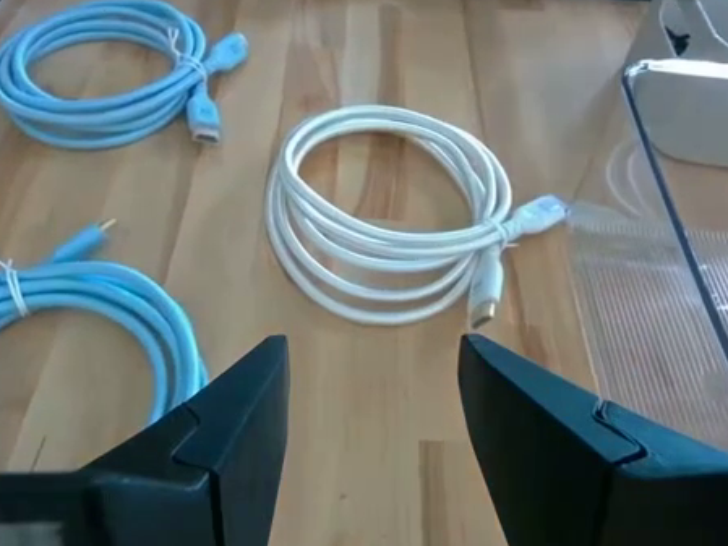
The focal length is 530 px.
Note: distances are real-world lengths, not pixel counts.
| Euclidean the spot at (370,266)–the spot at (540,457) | 20 centimetres |
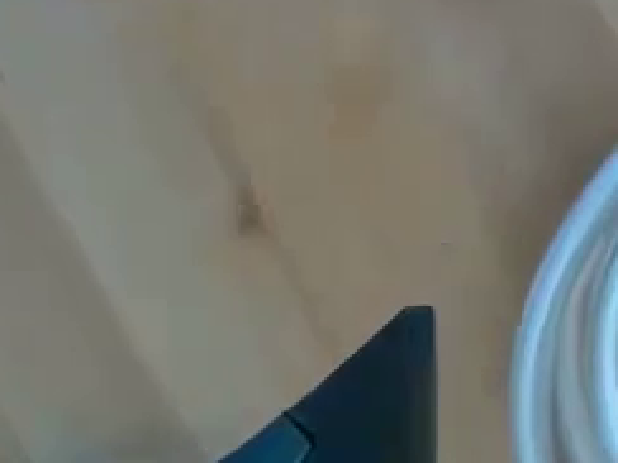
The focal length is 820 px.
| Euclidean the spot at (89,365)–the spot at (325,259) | 7 centimetres |
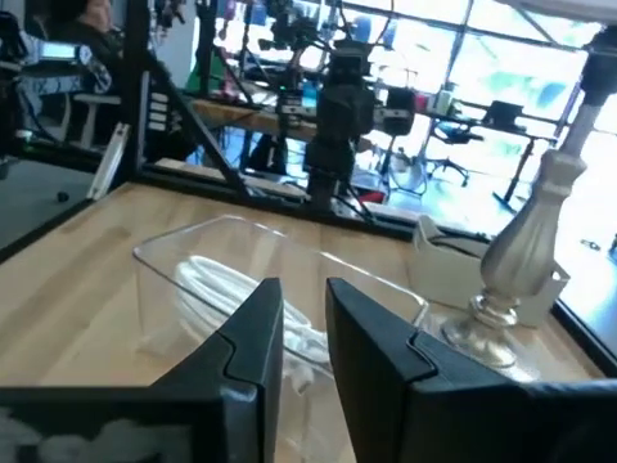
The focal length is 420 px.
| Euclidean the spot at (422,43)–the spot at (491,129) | 121 centimetres |
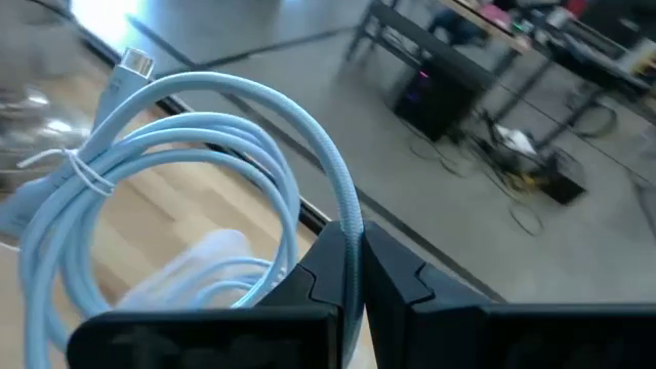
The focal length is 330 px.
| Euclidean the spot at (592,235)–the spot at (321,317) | 366 centimetres |
